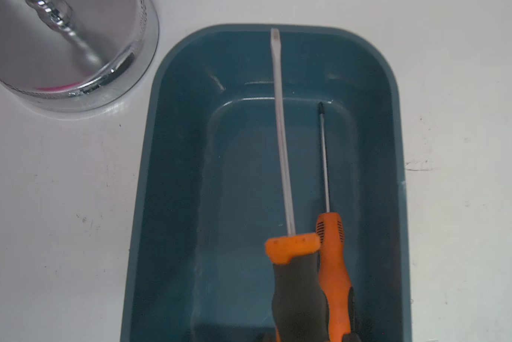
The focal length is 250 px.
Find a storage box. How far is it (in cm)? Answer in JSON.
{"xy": [148, 253], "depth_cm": 16.3}
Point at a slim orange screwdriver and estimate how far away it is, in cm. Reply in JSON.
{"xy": [334, 268], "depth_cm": 18.3}
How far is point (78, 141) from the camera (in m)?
0.229
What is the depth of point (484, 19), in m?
0.264
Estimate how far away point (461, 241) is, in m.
0.220
